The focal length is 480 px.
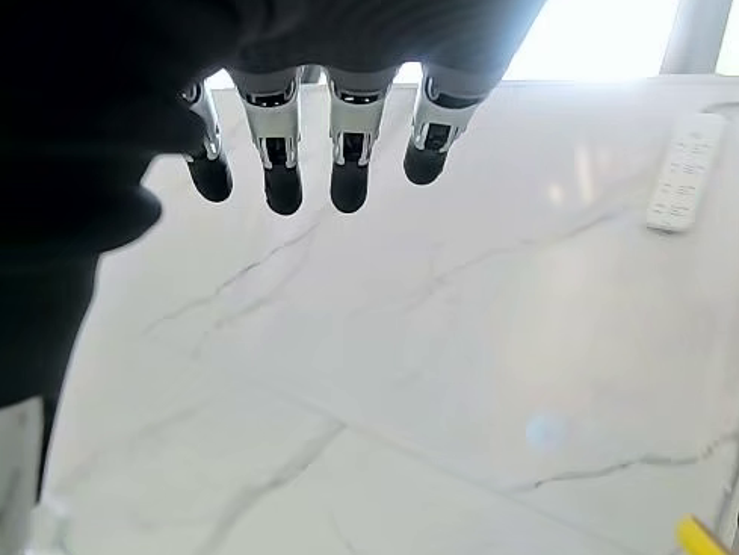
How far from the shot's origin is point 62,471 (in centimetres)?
137.4

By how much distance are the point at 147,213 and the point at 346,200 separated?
14.8 centimetres

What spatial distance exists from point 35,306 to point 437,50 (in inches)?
2.56

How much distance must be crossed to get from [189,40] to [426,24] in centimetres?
3.3

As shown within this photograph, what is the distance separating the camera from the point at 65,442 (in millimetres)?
1393

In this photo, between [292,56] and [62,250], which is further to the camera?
[292,56]

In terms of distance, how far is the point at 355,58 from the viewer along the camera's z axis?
7.1 cm

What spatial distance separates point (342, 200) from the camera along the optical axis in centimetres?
20.6

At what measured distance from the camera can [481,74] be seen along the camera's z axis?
0.265 feet

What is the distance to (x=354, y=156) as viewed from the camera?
17.4 cm

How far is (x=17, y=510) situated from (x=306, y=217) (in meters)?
1.181

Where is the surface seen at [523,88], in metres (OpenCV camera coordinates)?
(0.333, -0.414, 1.084)

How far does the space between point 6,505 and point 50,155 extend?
0.070 meters

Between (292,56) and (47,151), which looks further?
(292,56)

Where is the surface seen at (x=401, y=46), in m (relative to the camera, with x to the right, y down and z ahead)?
(0.004, -0.033, 0.069)

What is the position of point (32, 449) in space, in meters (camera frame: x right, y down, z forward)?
(-0.054, 0.028, 0.071)

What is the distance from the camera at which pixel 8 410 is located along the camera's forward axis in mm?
61

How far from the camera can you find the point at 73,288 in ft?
0.187

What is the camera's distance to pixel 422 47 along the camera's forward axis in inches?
2.74

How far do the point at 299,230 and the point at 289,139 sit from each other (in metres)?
1.109
